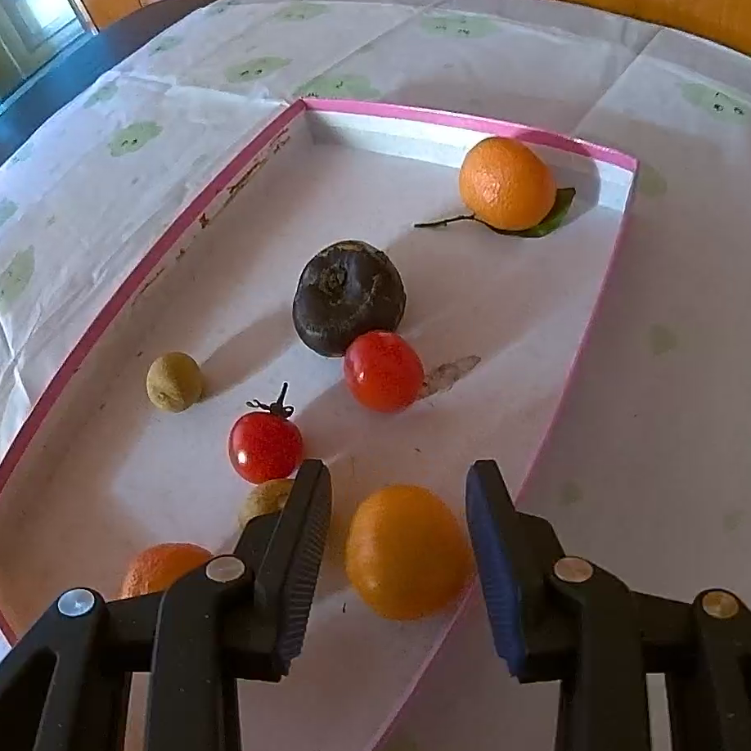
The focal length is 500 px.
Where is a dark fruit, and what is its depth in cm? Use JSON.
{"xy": [350, 294], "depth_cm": 18.0}
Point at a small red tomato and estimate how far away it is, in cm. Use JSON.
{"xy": [382, 368], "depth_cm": 16.1}
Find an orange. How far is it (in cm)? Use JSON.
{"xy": [405, 553], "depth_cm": 12.4}
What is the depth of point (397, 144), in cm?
24.8
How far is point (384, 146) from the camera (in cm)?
25.3
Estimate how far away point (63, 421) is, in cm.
19.2
